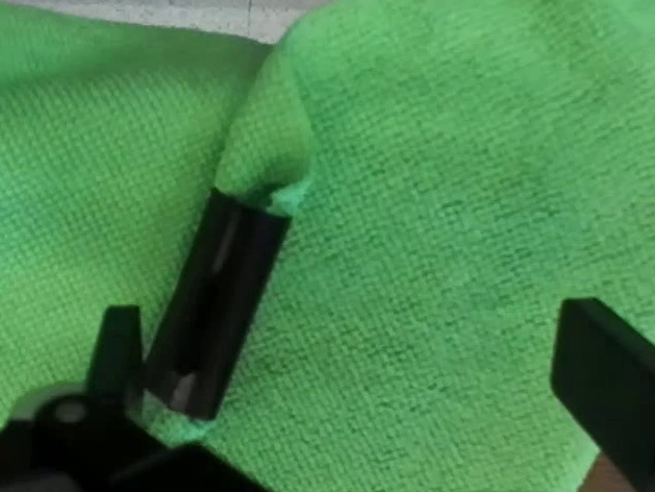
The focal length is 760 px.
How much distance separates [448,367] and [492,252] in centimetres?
2.9

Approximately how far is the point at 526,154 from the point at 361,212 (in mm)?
37

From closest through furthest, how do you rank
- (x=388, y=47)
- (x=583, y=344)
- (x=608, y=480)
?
(x=583, y=344)
(x=388, y=47)
(x=608, y=480)

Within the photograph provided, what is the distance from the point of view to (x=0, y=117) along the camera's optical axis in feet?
0.531

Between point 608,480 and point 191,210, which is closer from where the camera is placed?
point 191,210

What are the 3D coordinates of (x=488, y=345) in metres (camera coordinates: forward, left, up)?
(0.184, -0.037, -0.023)

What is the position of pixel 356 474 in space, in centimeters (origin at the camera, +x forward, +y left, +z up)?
(18.5, -0.7, -5.5)

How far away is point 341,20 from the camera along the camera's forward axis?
0.171 m

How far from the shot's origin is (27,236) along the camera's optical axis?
167 mm

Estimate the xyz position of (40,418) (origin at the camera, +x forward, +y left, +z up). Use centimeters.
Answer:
(10.6, 4.2, -2.5)

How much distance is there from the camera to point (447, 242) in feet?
0.579

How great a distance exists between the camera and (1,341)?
174 millimetres

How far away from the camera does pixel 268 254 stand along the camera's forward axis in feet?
0.541

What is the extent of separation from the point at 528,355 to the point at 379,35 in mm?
81

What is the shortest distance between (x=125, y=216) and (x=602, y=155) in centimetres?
10.6

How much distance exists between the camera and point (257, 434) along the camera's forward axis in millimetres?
181

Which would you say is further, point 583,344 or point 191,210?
point 191,210

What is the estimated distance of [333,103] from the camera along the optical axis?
169mm

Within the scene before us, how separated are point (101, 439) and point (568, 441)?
12.7cm

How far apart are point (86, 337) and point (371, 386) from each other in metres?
0.068

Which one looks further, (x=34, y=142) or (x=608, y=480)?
(x=608, y=480)

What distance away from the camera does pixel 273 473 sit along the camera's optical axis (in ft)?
0.598

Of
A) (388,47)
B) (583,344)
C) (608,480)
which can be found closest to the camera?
(583,344)
